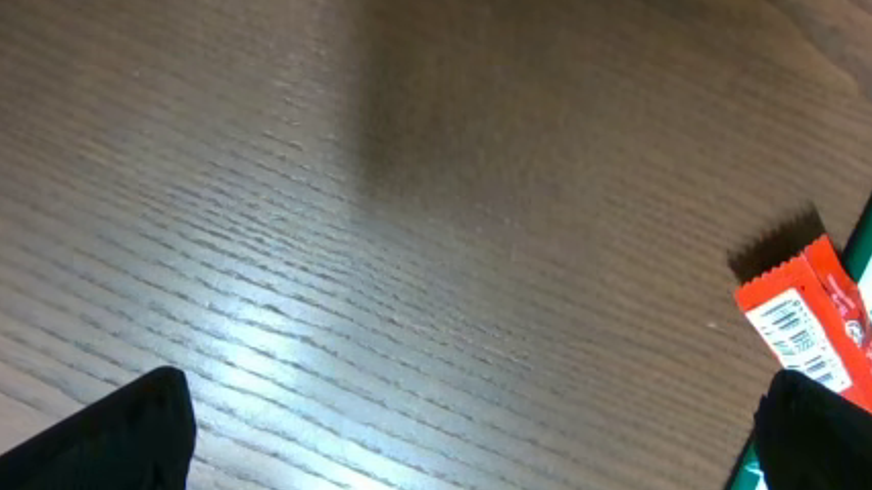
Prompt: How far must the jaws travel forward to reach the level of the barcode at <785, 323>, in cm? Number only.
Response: 8.3

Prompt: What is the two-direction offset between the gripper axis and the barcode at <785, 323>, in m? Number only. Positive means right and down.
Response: (+0.092, +0.052)

